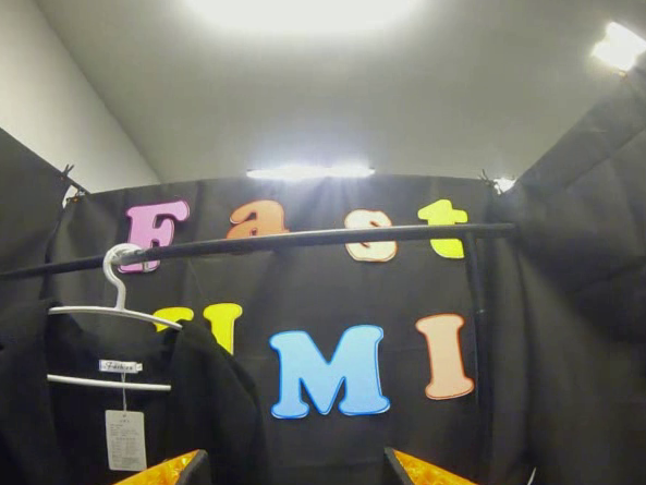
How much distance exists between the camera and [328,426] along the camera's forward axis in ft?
2.67

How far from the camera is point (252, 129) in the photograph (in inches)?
106.04

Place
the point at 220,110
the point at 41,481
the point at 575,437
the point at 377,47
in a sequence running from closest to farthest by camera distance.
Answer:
the point at 41,481
the point at 575,437
the point at 377,47
the point at 220,110

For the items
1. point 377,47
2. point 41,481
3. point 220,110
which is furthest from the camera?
point 220,110

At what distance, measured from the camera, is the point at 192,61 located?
6.496 ft

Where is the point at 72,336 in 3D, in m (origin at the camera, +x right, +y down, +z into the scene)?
(-0.298, 0.111, 0.322)

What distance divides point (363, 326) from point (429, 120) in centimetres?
226.9

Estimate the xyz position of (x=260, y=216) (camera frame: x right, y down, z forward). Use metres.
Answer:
(-0.222, -0.111, 1.250)

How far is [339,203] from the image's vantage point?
128.3 centimetres

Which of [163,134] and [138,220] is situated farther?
[163,134]

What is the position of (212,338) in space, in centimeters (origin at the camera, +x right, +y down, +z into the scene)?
(-13.8, 13.3, 40.6)

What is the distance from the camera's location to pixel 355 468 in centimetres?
74.1

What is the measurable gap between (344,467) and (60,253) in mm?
1351

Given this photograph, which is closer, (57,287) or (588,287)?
(588,287)

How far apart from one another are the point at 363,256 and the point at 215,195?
2.091ft

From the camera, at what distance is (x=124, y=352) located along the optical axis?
0.36 metres

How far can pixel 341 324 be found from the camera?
1002 millimetres

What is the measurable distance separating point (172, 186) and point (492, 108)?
2411mm

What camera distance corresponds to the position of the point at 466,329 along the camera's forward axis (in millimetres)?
984

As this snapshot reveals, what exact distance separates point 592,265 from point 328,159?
2.63 meters

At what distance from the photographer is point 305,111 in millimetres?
2551

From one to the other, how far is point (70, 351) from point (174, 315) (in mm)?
743

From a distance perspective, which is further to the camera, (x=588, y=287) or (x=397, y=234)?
(x=588, y=287)
